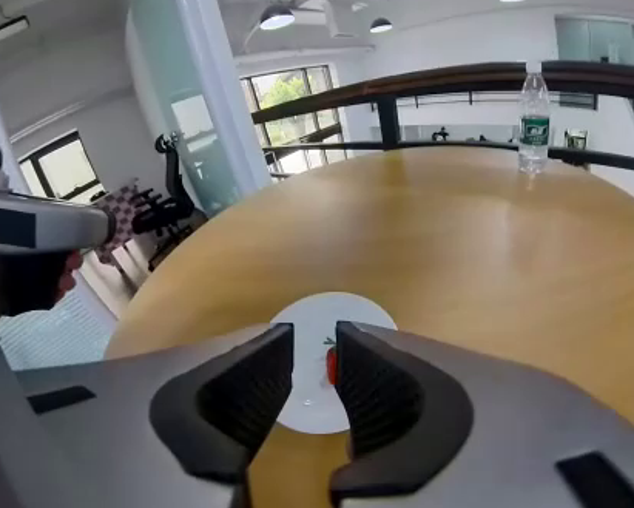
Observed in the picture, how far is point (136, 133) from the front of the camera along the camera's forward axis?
2.768 metres

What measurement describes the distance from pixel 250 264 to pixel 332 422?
0.905 ft

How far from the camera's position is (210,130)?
41.32 inches

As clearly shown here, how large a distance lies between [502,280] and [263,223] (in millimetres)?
447

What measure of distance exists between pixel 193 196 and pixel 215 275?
202.3 cm

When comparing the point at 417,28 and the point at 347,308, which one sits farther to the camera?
the point at 417,28

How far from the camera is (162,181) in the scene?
3.323m

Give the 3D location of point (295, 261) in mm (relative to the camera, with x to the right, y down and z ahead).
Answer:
(-34, 13, 371)

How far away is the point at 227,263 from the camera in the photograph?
0.417 m

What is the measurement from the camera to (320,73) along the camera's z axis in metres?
4.951

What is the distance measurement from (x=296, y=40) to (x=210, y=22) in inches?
170.13

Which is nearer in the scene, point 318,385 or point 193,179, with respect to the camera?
point 318,385

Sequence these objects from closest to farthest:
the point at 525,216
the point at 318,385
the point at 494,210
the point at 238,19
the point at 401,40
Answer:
the point at 318,385, the point at 525,216, the point at 494,210, the point at 238,19, the point at 401,40

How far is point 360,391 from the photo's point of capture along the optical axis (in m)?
0.101

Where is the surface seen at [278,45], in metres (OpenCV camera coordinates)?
(-0.779, -3.997, 3.372)

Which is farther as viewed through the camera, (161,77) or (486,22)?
(486,22)

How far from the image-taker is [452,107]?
4405mm

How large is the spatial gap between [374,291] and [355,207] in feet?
0.729

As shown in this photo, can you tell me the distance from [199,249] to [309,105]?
2.558 ft

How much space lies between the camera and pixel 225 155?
1084mm

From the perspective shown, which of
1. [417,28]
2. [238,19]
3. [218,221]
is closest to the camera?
[218,221]

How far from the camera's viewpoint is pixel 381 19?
11.937ft

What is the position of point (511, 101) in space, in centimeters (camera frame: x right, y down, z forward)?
(434.6, -313.6, 348.7)
